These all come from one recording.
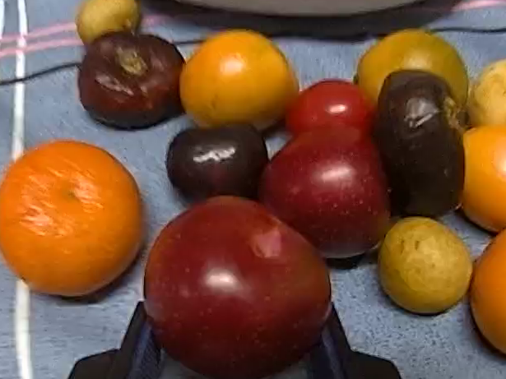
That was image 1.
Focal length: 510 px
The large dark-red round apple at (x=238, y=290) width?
It measures about 0.037 meters.
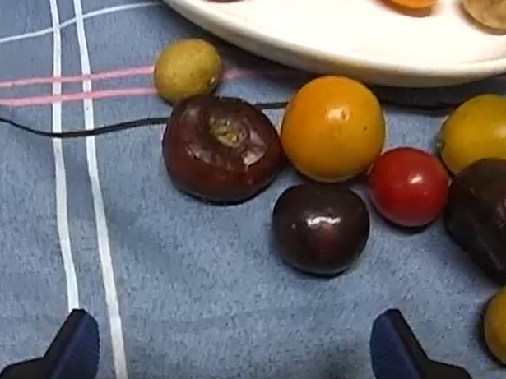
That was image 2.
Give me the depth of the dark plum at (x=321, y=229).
Estimated at 0.151 meters.
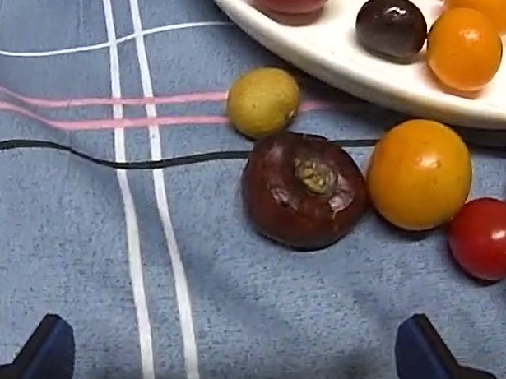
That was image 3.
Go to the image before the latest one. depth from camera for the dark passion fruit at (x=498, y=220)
The depth is 0.136 meters.
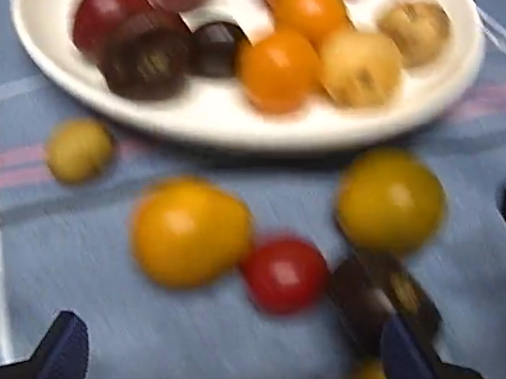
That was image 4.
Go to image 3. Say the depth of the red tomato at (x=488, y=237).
Depth: 0.148 meters.
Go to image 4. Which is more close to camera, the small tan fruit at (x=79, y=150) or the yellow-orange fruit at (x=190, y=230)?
The nearer one is the yellow-orange fruit.
